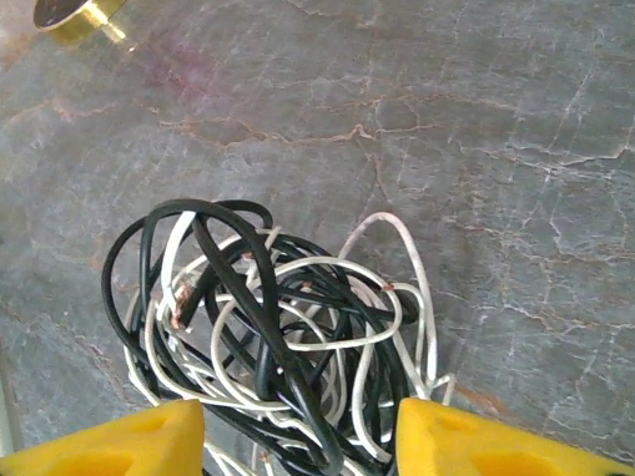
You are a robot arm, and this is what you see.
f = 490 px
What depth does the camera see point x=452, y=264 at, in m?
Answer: 0.179 m.
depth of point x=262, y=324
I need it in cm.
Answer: 11.5 cm.
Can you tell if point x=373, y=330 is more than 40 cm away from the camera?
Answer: No.
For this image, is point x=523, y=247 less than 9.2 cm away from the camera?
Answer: No.
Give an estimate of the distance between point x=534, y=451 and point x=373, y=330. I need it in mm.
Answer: 76 mm.
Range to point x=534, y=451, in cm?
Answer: 7.1 cm.
